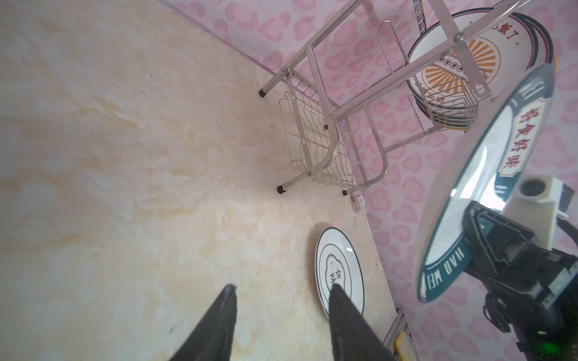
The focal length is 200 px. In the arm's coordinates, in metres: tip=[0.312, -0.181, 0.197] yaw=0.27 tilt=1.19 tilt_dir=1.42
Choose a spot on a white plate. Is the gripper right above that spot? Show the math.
White plate: at (339, 268)
Where the gripper would land: (144, 307)
Error right in the picture ≈ 0.393 m
Error up in the picture ≈ 0.076 m
Picture right, in the arm's axes = (cos(yaw), sin(yaw)) = (cos(0.27), sin(0.27)) = (0.964, 0.267)
Picture up, in the arm's axes = (-sin(yaw), cos(yaw)) = (-0.267, 0.964)
Move = error right × picture right + error up × picture up = 0.393 × (0.964, 0.267) + 0.076 × (-0.267, 0.964) = (0.359, 0.178) m
Target = tip + move = (0.312, -0.181) + (0.359, 0.178) = (0.671, -0.003) m
Distance to move = √(0.359² + 0.178²) = 0.401 m
Lined up (within 0.02 m)? 0.401 ≥ 0.02, so no
